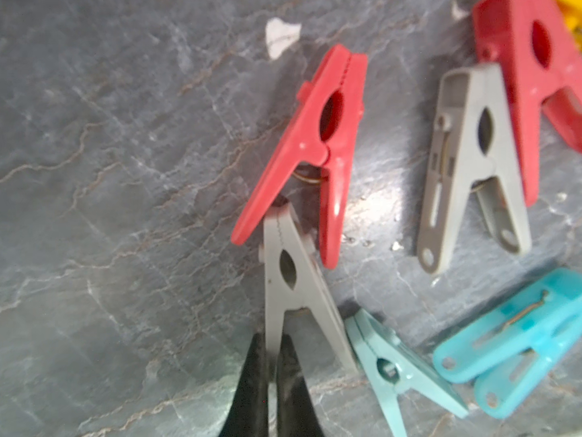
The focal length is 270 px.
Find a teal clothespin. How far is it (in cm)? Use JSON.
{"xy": [511, 345], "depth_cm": 8.9}
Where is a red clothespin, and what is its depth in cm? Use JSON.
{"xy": [519, 28], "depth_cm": 6.4}
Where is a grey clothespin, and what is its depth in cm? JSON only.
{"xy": [474, 161], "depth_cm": 7.1}
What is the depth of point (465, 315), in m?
0.099
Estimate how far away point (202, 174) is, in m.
0.080
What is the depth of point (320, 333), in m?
0.097
